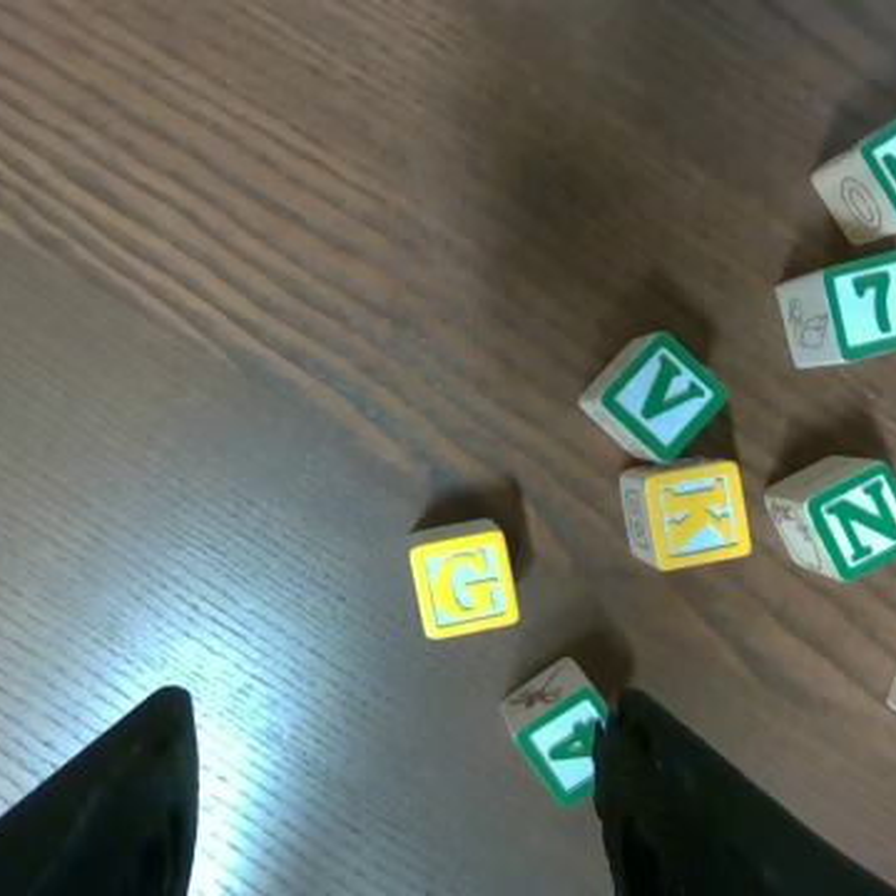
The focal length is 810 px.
remaining gripper advance to the yellow-topped cube @ (461,561)?
(A) 259 mm (B) 140 mm

B

Right or left: which way to slide the gripper toward the yellow-topped cube @ (461,561)?
(A) left (B) right

B

